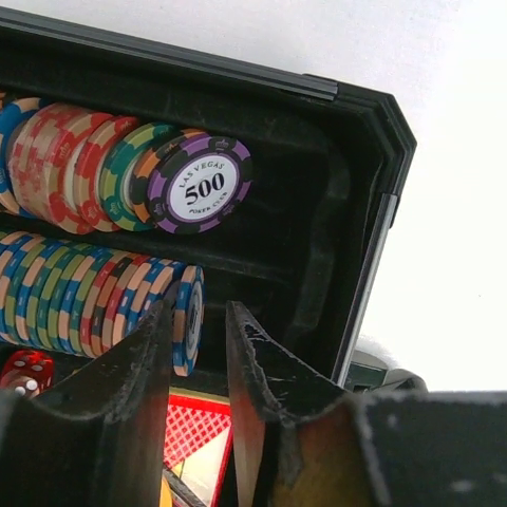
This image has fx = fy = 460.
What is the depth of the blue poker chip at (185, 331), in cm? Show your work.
Actual size ≈ 3.7 cm
Edges: (181, 375), (193, 265)
Size in the image = √((193 − 181)² + (375 − 265)²) = 111 px
Distance from the camera = focal length × actual size ÷ size in the image = 460 × 3.7 ÷ 111 = 15.3 cm
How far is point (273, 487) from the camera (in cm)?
6.1
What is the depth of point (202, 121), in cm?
14.2
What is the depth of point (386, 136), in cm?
13.0
